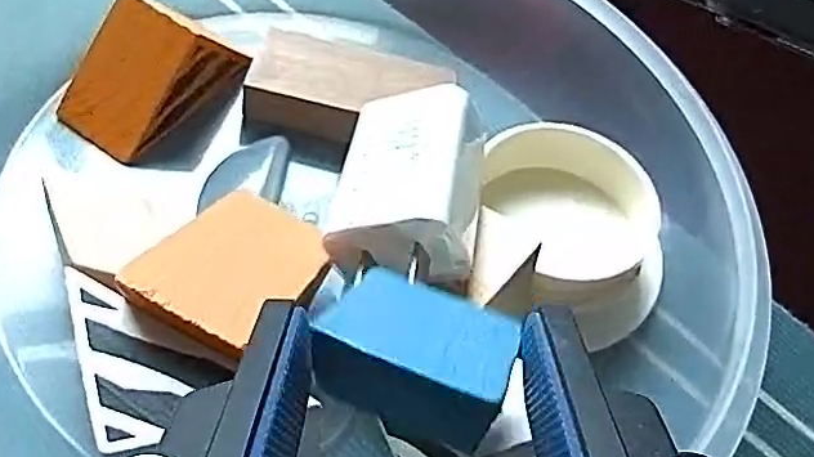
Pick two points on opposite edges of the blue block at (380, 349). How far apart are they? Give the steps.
Physical span ~ 2.8 cm
Edge pixels: (313, 325), (504, 393)
Span in the image = sqrt((504 - 313)**2 + (393 - 325)**2) = 203 px
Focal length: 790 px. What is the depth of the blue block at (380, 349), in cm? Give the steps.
Distance = focal length * physical span / span in the image = 790 * 2.8 / 203 = 10.9 cm
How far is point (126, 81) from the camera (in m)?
0.20
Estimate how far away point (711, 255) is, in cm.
19.9
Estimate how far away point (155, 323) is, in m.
0.14
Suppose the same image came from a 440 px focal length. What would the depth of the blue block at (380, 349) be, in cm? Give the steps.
Distance = focal length * physical span / span in the image = 440 * 2.8 / 203 = 6.1 cm
